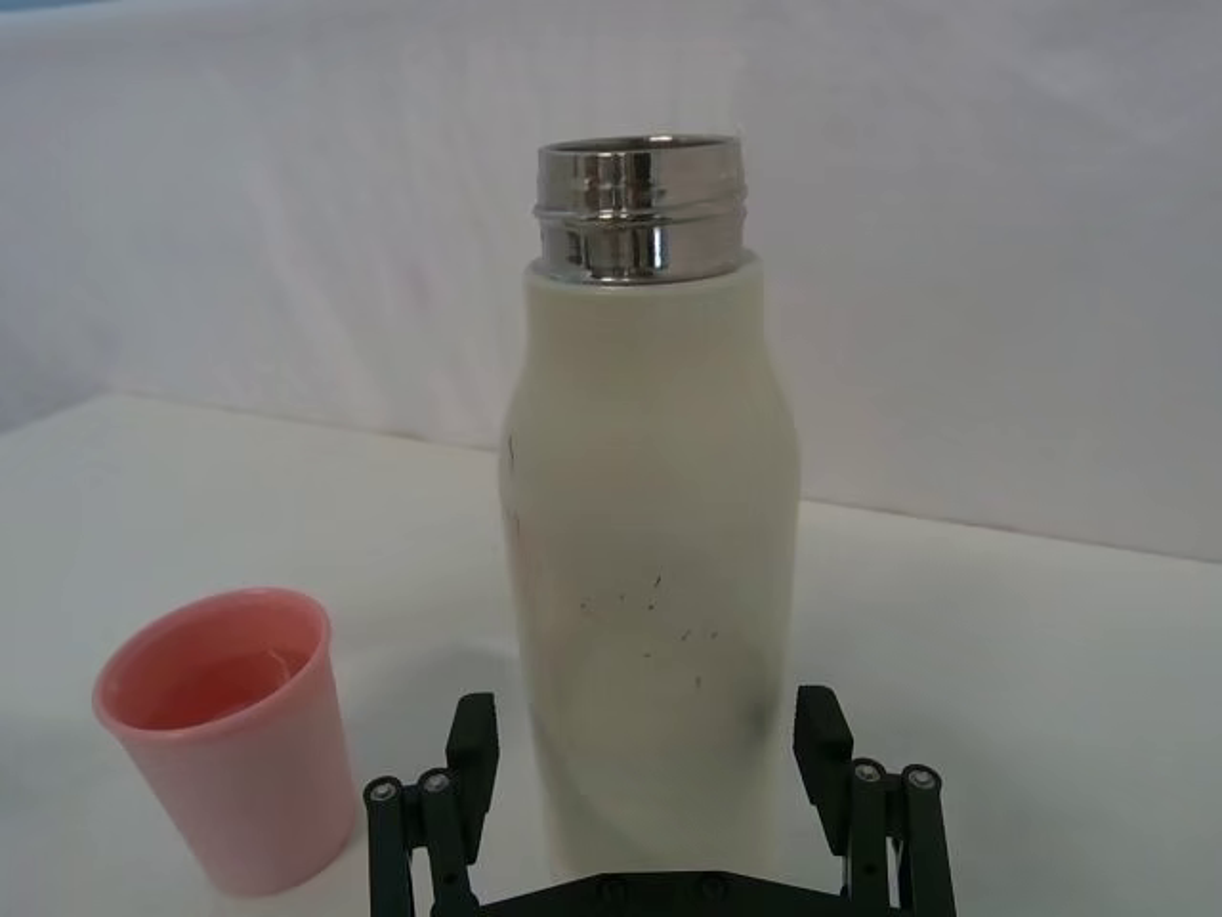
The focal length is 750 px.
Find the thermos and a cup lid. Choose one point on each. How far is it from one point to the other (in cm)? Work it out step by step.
Thermos: pixel (650, 553), depth ≈ 14.4 cm
Cup lid: pixel (231, 738), depth ≈ 21.1 cm
Gap across the image ≈ 13.0 cm
Depth gap = 21.1 − 14.4 = 6.7 cm
Total distance = √(gap across the image² + depth gap²) = √(13.0² + 6.7²) = 14.6 cm
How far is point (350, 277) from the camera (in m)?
0.51
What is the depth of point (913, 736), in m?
0.30
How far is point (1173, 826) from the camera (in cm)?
25.4
